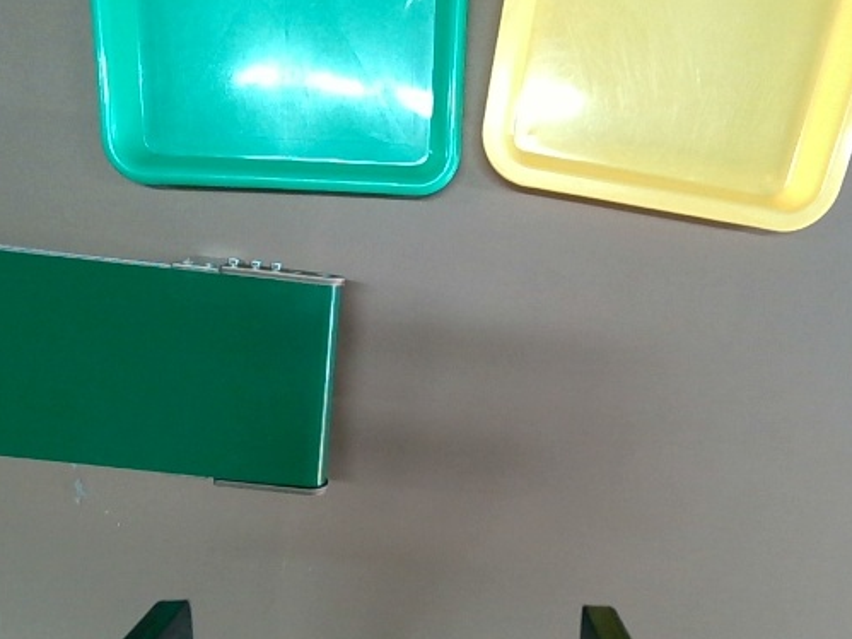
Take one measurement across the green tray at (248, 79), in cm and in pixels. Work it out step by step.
Actual size ≈ 25.2 cm
Opposite edges: (98, 82), (461, 82)
Size in the image = 461 − 98 = 363 px
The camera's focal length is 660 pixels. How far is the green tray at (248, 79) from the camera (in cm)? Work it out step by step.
Distance from the camera = focal length × actual size / size in the image = 660 × 25.2 / 363 = 45.8 cm
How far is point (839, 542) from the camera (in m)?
0.585
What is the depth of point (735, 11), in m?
0.467
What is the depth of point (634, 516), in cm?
57.5
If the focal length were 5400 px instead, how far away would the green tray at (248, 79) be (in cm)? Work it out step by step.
Distance from the camera = focal length × actual size / size in the image = 5400 × 25.2 / 363 = 374.9 cm
